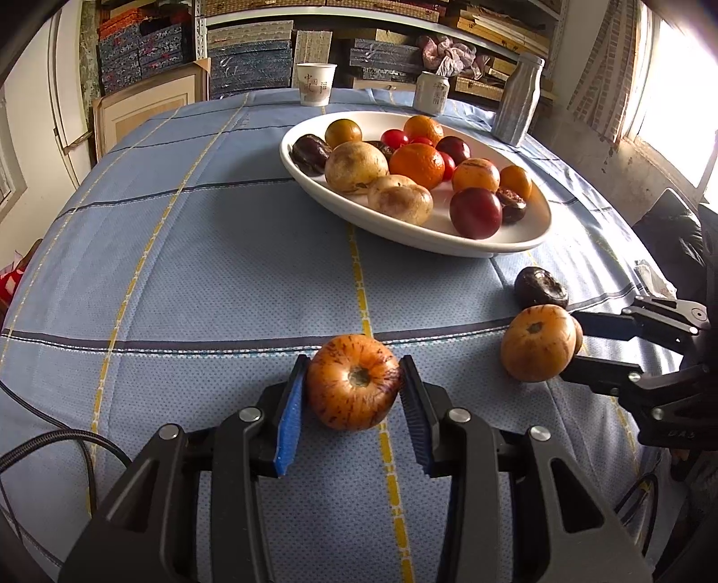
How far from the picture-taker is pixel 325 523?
84 millimetres

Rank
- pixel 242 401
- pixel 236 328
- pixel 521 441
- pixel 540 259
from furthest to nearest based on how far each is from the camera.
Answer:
pixel 540 259 > pixel 236 328 > pixel 242 401 > pixel 521 441

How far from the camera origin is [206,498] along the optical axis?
0.272ft

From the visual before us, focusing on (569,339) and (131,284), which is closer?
(569,339)

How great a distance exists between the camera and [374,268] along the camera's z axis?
0.174m

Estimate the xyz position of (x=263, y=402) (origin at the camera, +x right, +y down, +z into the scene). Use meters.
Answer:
(-0.032, 0.038, 0.088)

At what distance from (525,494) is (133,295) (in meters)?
0.220

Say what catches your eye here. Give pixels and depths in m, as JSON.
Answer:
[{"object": "streaked orange fruit", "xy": [354, 388], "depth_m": 0.099}, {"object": "blue tablecloth", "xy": [201, 269], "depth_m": 0.160}]

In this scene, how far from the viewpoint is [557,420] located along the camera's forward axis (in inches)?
4.56

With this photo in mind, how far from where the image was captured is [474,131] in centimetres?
43.2

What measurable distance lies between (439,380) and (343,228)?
123mm

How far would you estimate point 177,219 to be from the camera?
188 mm

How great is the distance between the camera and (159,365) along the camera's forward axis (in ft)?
0.386

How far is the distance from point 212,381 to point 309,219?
0.133 meters

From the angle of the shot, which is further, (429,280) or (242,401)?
(429,280)

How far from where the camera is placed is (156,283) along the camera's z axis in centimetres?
14.8

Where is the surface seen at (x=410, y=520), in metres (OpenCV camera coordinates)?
(0.024, 0.096, 0.087)

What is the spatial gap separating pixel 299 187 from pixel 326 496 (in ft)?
0.740
